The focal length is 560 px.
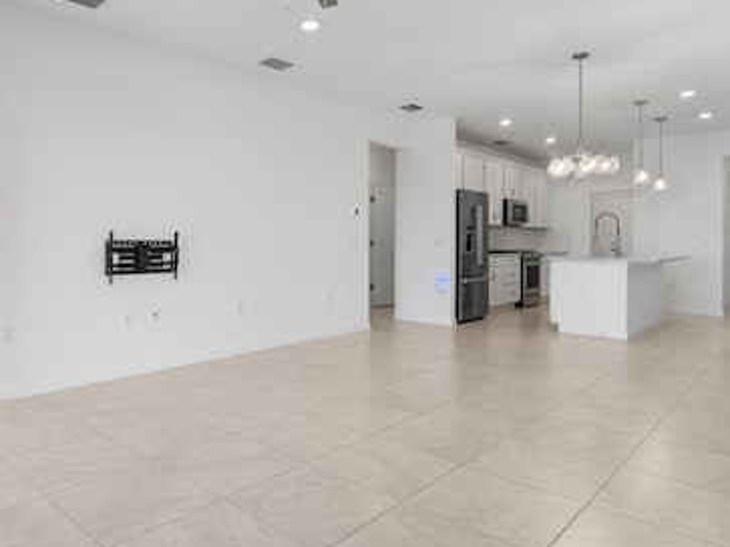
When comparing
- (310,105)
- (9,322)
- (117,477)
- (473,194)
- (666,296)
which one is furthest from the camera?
(666,296)

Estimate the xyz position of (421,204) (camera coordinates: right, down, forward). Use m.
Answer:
(0.72, -0.99, 8.12)

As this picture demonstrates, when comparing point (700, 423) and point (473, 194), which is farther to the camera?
point (473, 194)

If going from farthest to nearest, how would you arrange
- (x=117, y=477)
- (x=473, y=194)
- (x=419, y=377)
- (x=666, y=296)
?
(x=666, y=296) > (x=473, y=194) > (x=419, y=377) > (x=117, y=477)

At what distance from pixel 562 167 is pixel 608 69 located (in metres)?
1.02

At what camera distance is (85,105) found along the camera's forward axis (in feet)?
13.3

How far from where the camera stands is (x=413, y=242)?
820 cm

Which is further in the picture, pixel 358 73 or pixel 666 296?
pixel 666 296

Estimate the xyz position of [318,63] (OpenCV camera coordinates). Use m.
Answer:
(-0.48, -2.06, 5.37)

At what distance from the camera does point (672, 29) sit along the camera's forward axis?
4.89m

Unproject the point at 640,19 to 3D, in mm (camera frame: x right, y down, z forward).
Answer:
(2026, -1944, 4627)

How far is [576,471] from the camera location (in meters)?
3.10

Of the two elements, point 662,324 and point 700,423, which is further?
point 662,324

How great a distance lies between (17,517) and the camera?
217cm

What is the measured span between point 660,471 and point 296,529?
194cm

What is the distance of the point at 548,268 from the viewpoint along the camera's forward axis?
11845 mm

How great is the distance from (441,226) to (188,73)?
13.9ft

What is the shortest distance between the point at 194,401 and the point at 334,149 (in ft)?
12.6

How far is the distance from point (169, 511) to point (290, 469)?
0.69 m

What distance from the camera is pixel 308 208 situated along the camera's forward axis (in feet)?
21.0

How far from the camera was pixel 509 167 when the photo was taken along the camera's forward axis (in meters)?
10.1

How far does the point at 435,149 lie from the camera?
7987 mm

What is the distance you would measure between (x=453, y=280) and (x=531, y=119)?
8.10 ft
